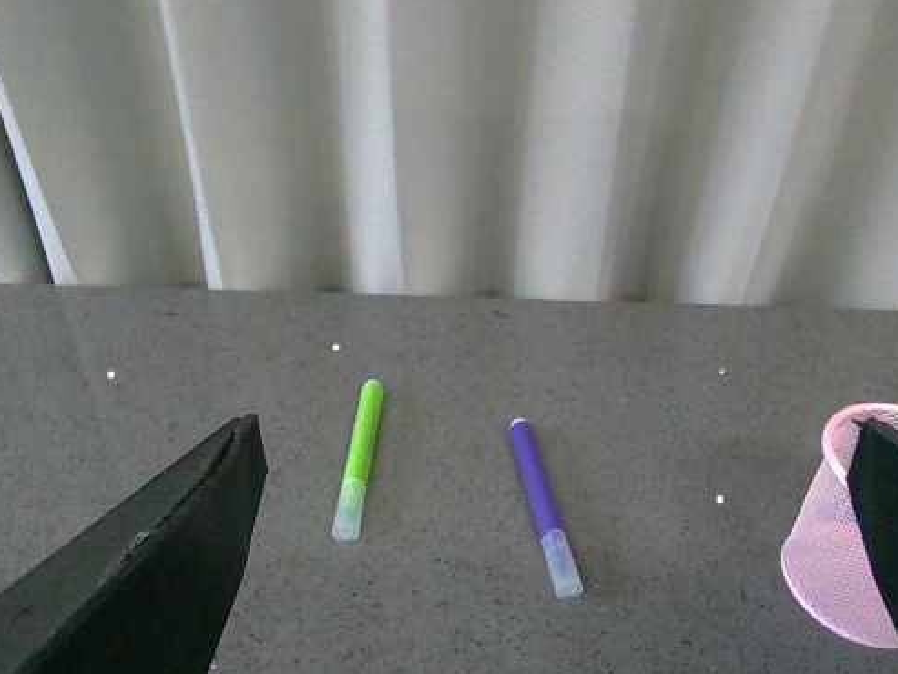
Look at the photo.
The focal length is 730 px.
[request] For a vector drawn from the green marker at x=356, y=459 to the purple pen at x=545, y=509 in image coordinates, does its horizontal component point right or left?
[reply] right
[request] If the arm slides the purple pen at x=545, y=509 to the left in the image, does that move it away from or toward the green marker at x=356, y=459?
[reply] toward
